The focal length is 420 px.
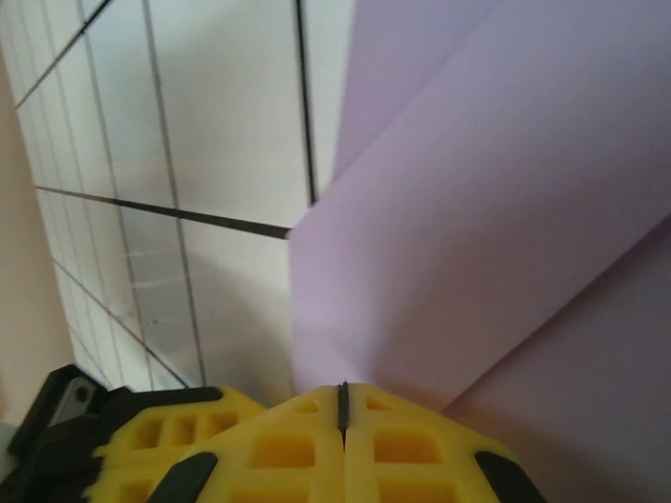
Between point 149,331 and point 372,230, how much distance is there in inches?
8.75

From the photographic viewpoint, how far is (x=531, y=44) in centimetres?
6.3

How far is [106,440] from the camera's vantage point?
129 millimetres

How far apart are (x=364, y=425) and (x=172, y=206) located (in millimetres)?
152

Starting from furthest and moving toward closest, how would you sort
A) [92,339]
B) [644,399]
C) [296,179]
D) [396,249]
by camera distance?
1. [92,339]
2. [296,179]
3. [396,249]
4. [644,399]

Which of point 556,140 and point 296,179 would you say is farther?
point 296,179

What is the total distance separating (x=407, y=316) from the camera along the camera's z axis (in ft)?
0.313

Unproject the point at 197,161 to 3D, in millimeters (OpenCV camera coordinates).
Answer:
(-53, -36, 160)

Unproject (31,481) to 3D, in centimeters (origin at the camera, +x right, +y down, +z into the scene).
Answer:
(-8.9, 6.6, 12.1)

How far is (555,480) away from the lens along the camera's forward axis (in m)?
0.076

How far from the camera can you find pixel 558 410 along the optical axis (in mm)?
73

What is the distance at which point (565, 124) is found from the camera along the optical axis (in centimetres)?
6.2

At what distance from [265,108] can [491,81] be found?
0.227 ft

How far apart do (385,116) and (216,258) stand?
0.334 feet

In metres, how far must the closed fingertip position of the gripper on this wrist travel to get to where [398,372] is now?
0.017

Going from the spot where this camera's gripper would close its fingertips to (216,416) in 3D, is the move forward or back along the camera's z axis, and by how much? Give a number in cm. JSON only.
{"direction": "forward", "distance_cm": 4.2}

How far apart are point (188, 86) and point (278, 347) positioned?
0.332ft

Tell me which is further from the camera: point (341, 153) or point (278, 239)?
point (278, 239)

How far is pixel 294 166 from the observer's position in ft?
0.376

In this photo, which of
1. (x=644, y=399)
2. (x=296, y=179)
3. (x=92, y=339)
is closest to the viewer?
(x=644, y=399)

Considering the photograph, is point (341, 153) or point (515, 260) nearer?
point (515, 260)

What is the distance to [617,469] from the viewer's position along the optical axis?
6.7cm

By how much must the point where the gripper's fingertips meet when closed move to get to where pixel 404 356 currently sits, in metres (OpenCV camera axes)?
(0.014, -0.010, 0.006)

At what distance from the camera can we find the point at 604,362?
0.214ft

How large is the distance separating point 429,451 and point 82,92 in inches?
12.04

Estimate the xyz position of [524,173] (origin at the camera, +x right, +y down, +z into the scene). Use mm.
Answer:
(32, -14, 68)

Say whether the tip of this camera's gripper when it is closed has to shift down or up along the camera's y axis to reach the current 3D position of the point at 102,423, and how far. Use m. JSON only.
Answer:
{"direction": "down", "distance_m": 0.021}
